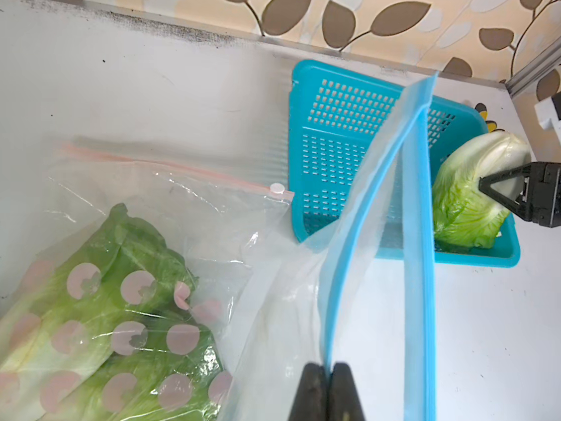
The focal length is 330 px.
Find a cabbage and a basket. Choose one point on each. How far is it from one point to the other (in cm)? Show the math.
Cabbage: at (466, 204), depth: about 46.5 cm
Basket: at (347, 117), depth: about 54.9 cm
Offset across the image: about 20.8 cm
Depth offset = 54.9 - 46.5 = 8.4 cm
Total distance = sqrt(offset across the image^2 + depth offset^2) = sqrt(20.8^2 + 8.4^2) = 22.4 cm
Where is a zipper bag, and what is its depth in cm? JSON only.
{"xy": [417, 256], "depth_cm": 9.9}
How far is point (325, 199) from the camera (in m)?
0.513
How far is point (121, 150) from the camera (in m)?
0.424
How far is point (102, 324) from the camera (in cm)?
26.2
